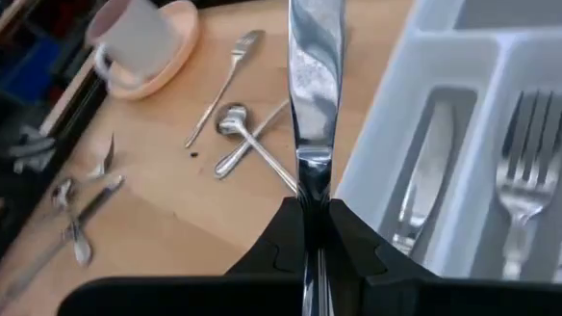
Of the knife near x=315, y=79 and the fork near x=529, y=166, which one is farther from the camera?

The fork is the farther one.

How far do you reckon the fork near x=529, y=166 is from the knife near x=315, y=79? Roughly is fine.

It comes to 6 inches.

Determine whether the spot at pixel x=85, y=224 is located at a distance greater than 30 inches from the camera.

no

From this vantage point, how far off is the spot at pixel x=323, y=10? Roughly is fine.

About 4 inches from the camera.

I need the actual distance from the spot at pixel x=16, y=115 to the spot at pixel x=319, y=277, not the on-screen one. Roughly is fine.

They're about 114 inches apart.

